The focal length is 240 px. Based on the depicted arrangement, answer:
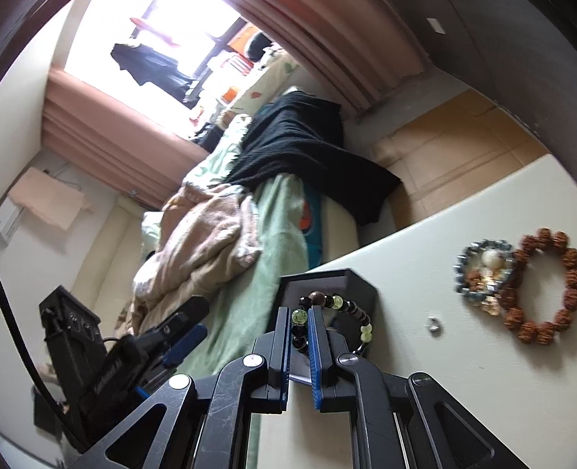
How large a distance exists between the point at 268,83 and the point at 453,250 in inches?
60.70

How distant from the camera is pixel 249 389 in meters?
0.065

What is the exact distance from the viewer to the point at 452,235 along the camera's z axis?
20.0 cm

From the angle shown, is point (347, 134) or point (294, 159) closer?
point (294, 159)

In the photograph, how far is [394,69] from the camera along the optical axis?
3.496ft

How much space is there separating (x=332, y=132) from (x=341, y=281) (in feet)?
3.037

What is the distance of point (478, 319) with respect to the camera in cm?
14.3

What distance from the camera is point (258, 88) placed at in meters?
1.360

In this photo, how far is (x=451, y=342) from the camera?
5.99 inches

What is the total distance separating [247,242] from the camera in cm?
50.2

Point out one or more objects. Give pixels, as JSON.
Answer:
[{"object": "brown bead bracelet", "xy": [545, 285]}, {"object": "grey bead bracelet", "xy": [483, 269]}, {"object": "ring", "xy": [433, 325]}]

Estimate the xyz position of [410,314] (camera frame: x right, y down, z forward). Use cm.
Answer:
(11.7, 7.5, 19.8)

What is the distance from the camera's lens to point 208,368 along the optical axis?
0.407m

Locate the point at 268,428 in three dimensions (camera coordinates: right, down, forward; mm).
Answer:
(-29, 250, 233)

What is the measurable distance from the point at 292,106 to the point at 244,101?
690 mm

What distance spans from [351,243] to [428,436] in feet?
2.233

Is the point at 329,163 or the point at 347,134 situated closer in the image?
the point at 329,163
